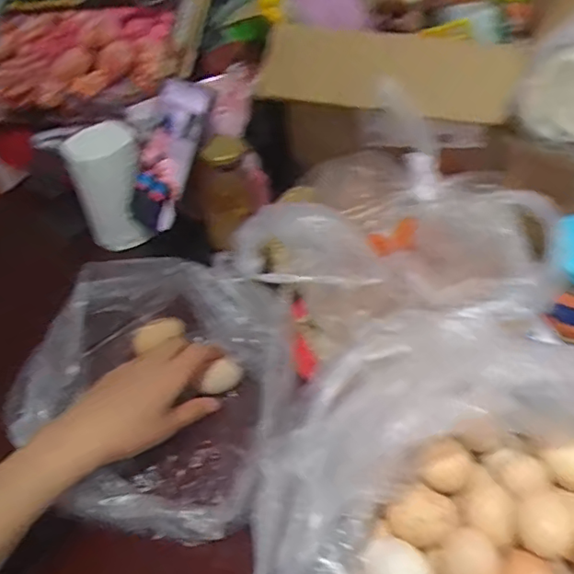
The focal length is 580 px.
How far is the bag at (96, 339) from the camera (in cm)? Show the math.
Edge pixels: (7, 393), (291, 393)
True size ≈ 24.8 cm
Apparent size = 291 − 7 = 284 px
Depth = focal length × true size / apparent size = 580 × 24.8 / 284 = 50.6 cm
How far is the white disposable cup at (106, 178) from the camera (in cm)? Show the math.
Edge pixels: (89, 126), (137, 246)
True size ≈ 15.7 cm
Apparent size = √((137 − 89)² + (246 − 126)²) = 129 px
Depth = focal length × true size / apparent size = 580 × 15.7 / 129 = 70.6 cm
